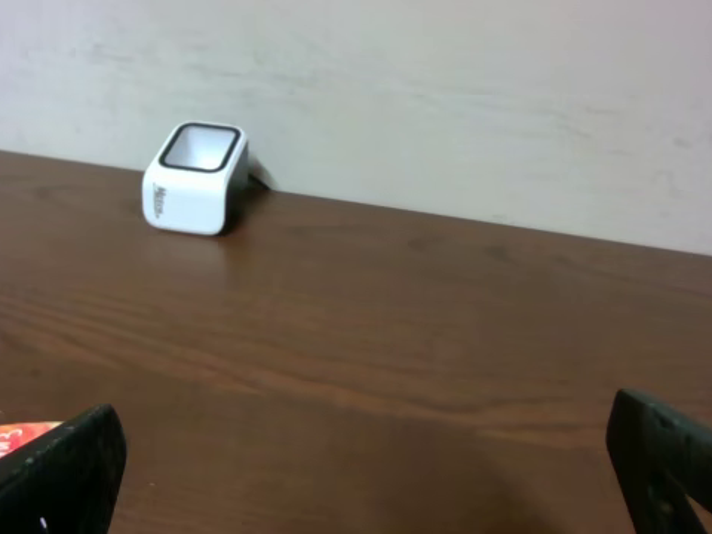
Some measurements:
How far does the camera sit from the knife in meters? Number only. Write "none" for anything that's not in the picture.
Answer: none
